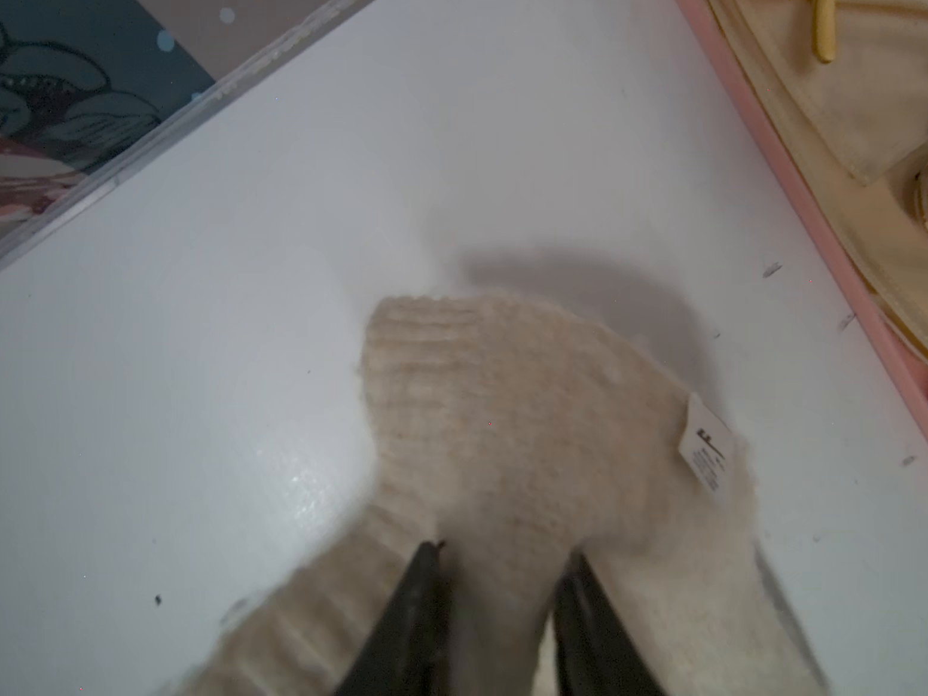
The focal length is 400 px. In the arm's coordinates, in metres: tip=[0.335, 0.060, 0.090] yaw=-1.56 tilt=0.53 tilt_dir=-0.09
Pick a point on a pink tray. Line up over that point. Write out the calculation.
Pink tray: pixel (912, 378)
Going straight down, the gripper lands at: (484, 464)
Offset right in the image ≈ 0.179 m
Offset up in the image ≈ 0.035 m
Image right, in the arm's axes = (cos(yaw), sin(yaw)) = (cos(-1.56), sin(-1.56)) = (0.011, -1.000)
Image up, in the arm's axes = (-sin(yaw), cos(yaw)) = (1.000, 0.011)
Move = offset right · image right + offset up · image up = 0.179 · (0.011, -1.000) + 0.035 · (1.000, 0.011) = (0.037, -0.179) m
Target = tip + move = (0.335, 0.060) + (0.037, -0.179) = (0.372, -0.119) m
Distance to move = √(0.037² + (-0.179)²) = 0.183 m
Lined up to begin with (within 0.02 m)? 0.183 ≥ 0.02, so no
